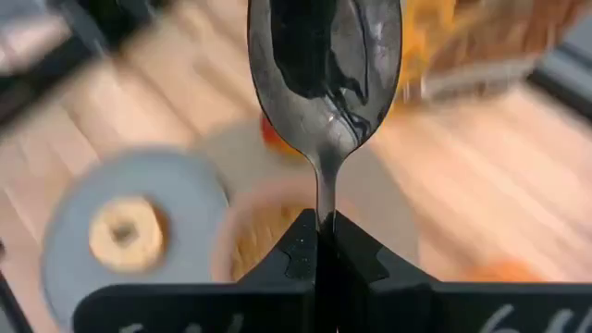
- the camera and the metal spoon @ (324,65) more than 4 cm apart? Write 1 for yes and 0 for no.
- 1
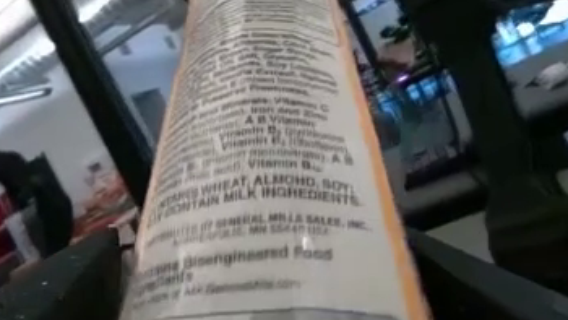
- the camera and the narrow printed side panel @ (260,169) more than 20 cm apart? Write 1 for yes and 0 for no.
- 0
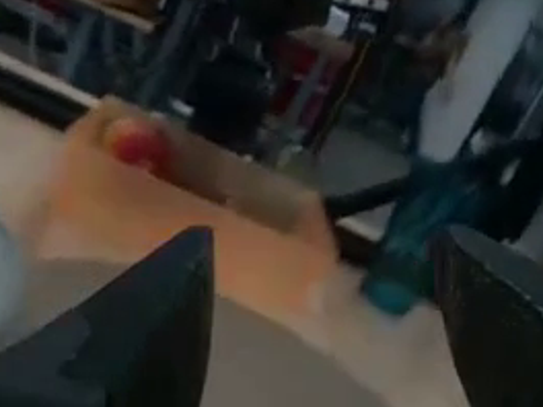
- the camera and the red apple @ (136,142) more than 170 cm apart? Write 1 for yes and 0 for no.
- 0
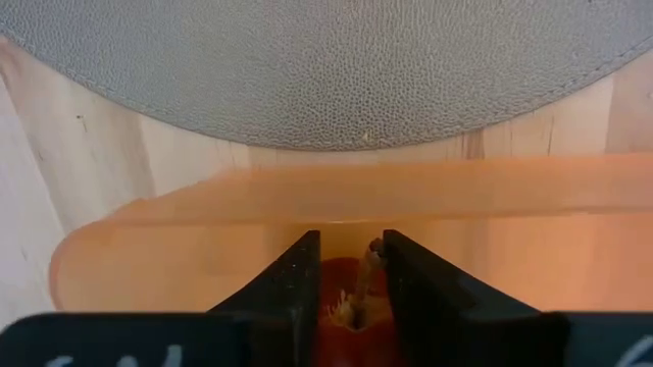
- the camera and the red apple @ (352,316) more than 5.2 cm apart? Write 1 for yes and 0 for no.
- 1
